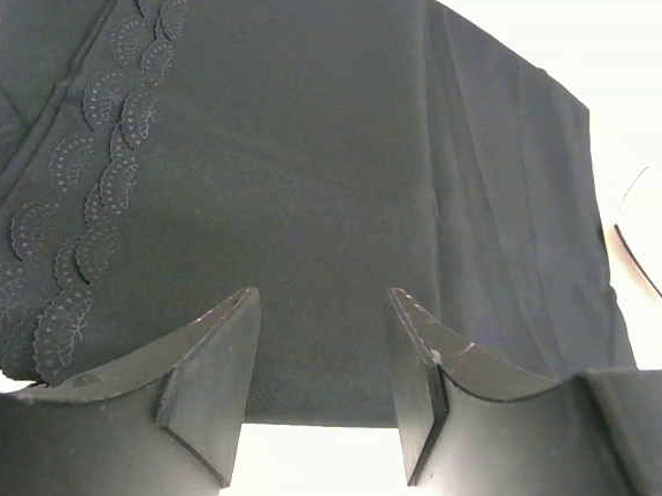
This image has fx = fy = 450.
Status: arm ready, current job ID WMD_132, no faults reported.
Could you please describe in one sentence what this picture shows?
The picture shows a dark grey cloth with a scalloped, lace-like trim lying on a white surface, with two dark gripper jaws at the bottom of the view.
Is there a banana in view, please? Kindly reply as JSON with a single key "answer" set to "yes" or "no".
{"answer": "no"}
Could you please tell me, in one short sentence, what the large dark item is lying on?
The dark cloth is lying on a white surface.
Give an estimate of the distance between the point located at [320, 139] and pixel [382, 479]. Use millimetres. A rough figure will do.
approx 201 mm
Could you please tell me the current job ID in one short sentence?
The current job ID is WMD_132.
